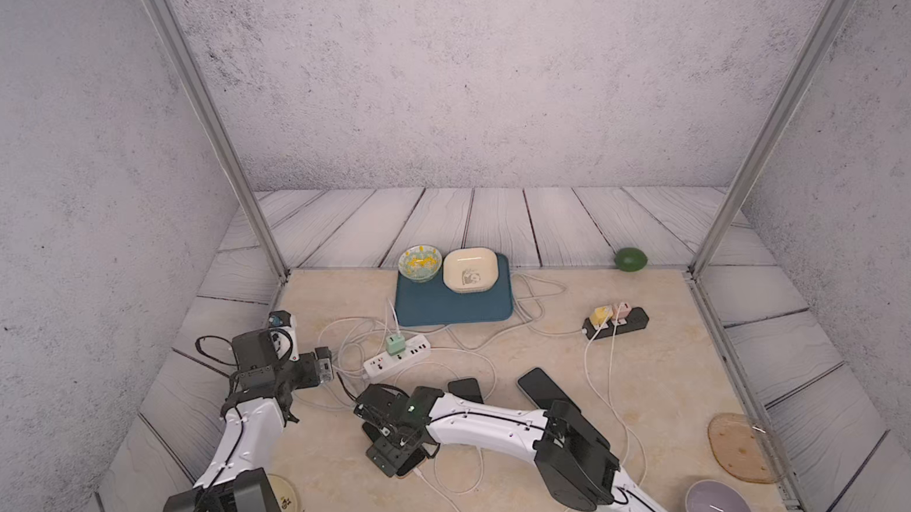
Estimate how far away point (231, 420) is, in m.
0.57
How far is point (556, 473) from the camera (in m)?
0.53
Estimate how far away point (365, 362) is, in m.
1.01
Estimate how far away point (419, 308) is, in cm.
114.1
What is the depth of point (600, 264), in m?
1.27
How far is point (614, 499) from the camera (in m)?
0.58
